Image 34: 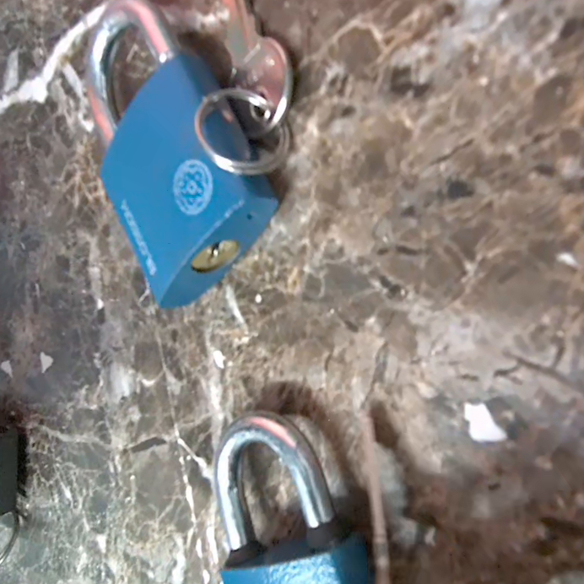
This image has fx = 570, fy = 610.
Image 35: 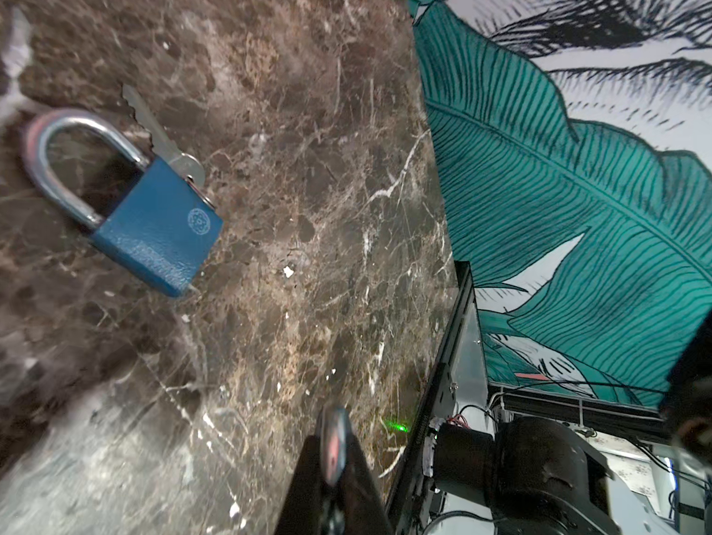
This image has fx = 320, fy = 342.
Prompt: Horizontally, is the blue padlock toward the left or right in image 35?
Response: left

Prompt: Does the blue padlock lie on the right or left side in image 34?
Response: left

